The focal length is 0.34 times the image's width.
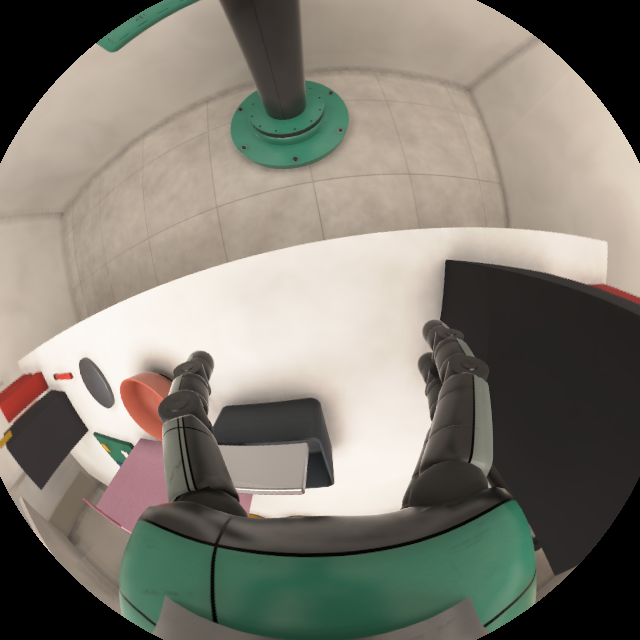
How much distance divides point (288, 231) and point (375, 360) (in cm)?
80.2

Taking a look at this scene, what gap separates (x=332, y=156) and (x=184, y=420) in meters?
1.029

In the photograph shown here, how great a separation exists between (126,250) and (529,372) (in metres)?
1.515

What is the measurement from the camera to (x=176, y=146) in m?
0.674

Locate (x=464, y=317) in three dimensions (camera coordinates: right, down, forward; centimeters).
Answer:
(12.1, -0.2, 15.2)

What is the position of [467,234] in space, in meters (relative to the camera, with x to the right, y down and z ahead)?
(0.147, -0.085, 0.167)

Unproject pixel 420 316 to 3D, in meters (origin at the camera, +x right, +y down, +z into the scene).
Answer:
(0.098, -0.003, 0.194)

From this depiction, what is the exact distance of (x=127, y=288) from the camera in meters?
0.908

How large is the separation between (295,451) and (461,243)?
9.42 inches

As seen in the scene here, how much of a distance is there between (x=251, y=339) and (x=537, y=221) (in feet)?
4.382

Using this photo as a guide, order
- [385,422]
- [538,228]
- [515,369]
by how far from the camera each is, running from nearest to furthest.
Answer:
[515,369]
[385,422]
[538,228]

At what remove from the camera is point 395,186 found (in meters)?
0.798

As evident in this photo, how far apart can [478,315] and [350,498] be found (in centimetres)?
39.6

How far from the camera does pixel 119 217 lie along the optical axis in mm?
765

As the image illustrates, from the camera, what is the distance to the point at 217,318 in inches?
7.50

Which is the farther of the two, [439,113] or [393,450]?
[439,113]

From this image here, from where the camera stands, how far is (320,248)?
0.173 m

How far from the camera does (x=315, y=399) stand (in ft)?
0.706

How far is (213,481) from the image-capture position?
4.2 centimetres

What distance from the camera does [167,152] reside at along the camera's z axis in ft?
2.226

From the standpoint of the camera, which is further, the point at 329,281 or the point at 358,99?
the point at 358,99

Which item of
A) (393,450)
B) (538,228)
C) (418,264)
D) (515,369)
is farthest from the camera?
(538,228)

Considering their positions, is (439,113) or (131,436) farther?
(439,113)
